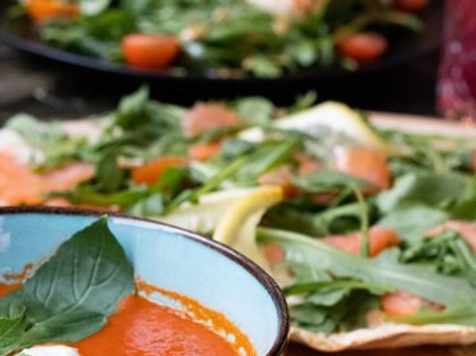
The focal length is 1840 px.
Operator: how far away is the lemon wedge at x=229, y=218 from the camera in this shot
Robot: Around 0.724 m.
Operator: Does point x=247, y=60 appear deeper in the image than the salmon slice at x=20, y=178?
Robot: yes
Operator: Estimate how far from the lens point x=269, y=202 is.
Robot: 0.743 m.
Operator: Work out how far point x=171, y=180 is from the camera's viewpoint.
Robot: Approximately 0.770 m.
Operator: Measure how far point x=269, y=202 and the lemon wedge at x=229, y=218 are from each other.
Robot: I get 0.027 m.
